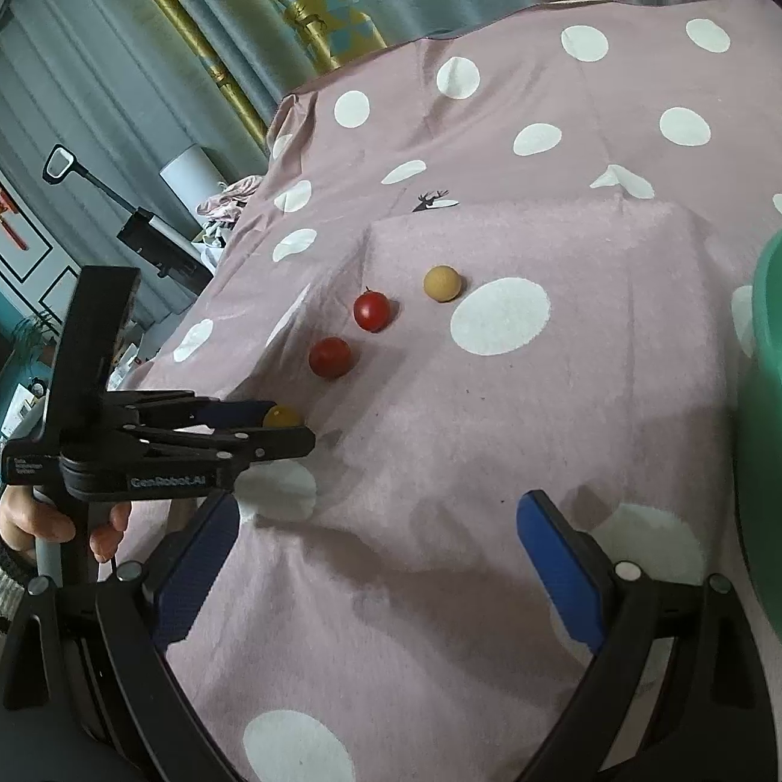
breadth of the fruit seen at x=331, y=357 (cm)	3
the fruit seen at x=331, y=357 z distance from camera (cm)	25
